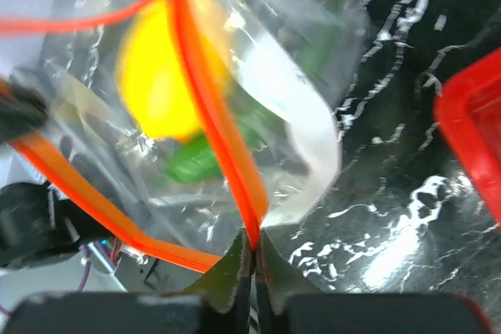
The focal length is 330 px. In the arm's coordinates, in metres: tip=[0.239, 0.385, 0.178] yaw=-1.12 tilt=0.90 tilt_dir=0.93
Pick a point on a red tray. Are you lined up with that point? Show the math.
Red tray: at (491, 156)
Where the gripper would land, going straight down: (347, 198)
Gap right in the image ≈ 0.096 m
Gap up in the image ≈ 0.036 m
Image right, in the arm's axes = (cos(yaw), sin(yaw)) = (cos(-1.12), sin(-1.12)) = (0.436, -0.900)
Image up, in the arm's axes = (-sin(yaw), cos(yaw)) = (0.900, 0.436)
Move = gap right × image right + gap up × image up = 0.096 × (0.436, -0.900) + 0.036 × (0.900, 0.436) = (0.074, -0.071) m
New position = tip + move = (0.239, 0.385) + (0.074, -0.071) = (0.313, 0.314) m
Length of the move = √(0.074² + (-0.071)²) = 0.103 m
Lined up (within 0.02 m)? 0.103 ≥ 0.02, so no
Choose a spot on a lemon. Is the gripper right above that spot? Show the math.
Lemon: at (151, 77)
Where the gripper would land, going straight down: (347, 198)
Gap right in the image ≈ -0.068 m
Gap up in the image ≈ 0.081 m
Image right, in the arm's axes = (cos(yaw), sin(yaw)) = (cos(-1.12), sin(-1.12)) = (0.436, -0.900)
Image up, in the arm's axes = (-sin(yaw), cos(yaw)) = (0.900, 0.436)
Move = gap right × image right + gap up × image up = -0.068 × (0.436, -0.900) + 0.081 × (0.900, 0.436) = (0.043, 0.097) m
New position = tip + move = (0.239, 0.385) + (0.043, 0.097) = (0.282, 0.482) m
Length of the move = √(0.043² + 0.097²) = 0.106 m
Lined up (within 0.02 m)? 0.106 ≥ 0.02, so no
